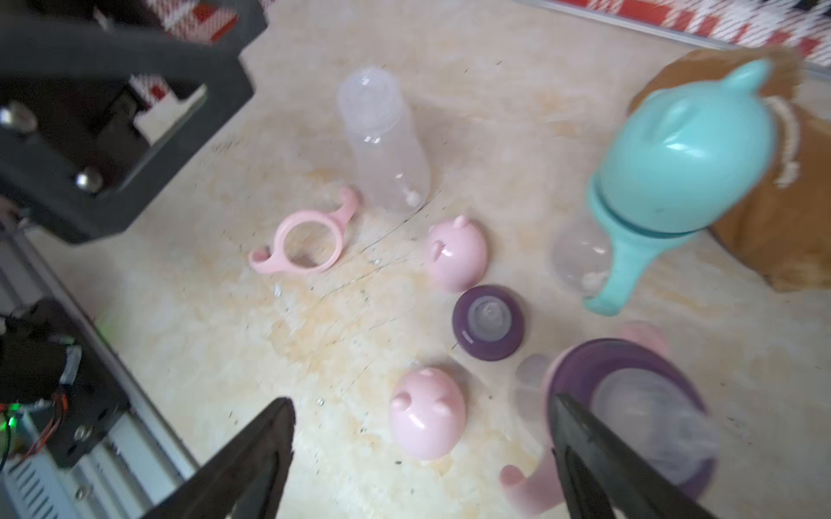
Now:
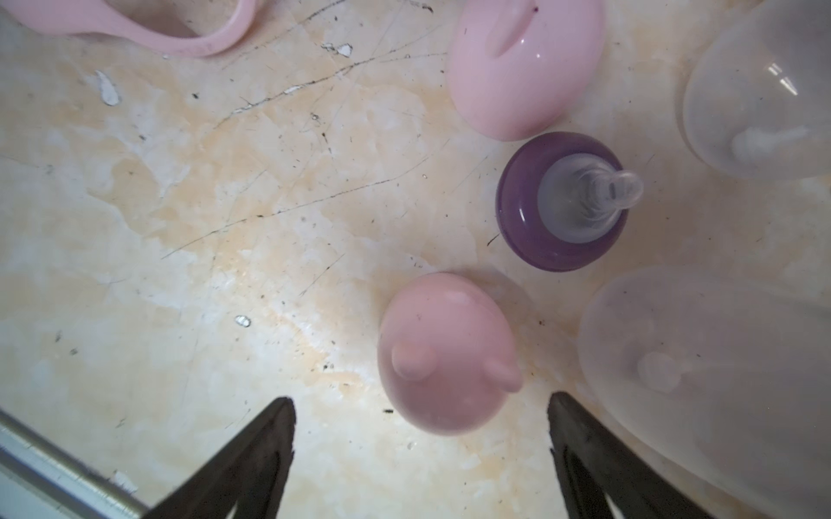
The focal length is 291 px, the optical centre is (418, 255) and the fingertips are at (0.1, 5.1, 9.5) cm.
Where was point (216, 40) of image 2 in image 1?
[324, 265]
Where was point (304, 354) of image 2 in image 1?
[350, 421]
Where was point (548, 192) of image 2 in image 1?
[472, 315]
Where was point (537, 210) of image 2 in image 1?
[469, 325]
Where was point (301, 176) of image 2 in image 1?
[354, 320]
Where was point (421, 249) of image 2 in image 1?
[415, 354]
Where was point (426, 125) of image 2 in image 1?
[414, 290]
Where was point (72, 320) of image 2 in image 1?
[239, 404]
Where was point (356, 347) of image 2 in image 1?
[379, 417]
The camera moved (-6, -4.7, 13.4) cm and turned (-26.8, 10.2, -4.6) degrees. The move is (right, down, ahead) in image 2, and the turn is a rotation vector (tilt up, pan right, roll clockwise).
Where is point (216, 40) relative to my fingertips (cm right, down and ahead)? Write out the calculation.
Same point in image 1: (324, 265)
Lens distortion: small, but non-square pixels can throw off triangulation
Estimated depth ≈ 13.7 cm
Right of the camera ≈ -9.6 cm
Down from the camera ≈ -9.5 cm
From the fingertips = (right, down, depth) − fingertips = (-9.6, -9.5, 13.7) − (0.1, 5.1, 9.5) = (-9.7, -14.6, 4.2) cm
Would closing now pinch that exact spot? no
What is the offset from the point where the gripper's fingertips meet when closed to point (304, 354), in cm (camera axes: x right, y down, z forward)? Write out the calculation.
Same point in image 1: (350, 421)
Lens distortion: small, but non-square pixels can throw off triangulation
Estimated depth ≈ 15.8 cm
Right of the camera ≈ -6.2 cm
Down from the camera ≈ 5.0 cm
From the fingertips = (right, down, depth) − fingertips = (-6.2, 5.0, 15.8) − (0.1, 5.1, 9.5) = (-6.3, -0.1, 6.3) cm
Would closing now pinch that exact spot? no
